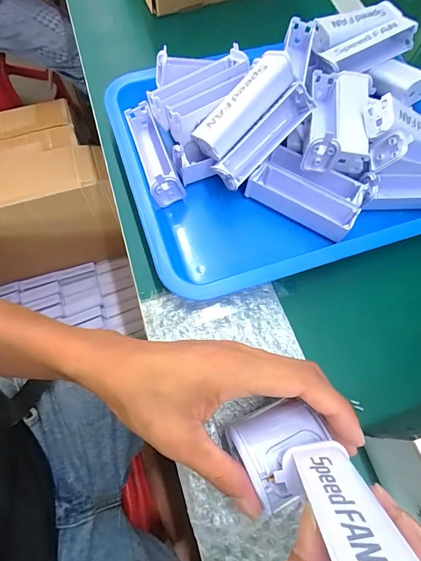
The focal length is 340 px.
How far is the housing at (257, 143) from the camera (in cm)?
31.0
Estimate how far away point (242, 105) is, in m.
0.292
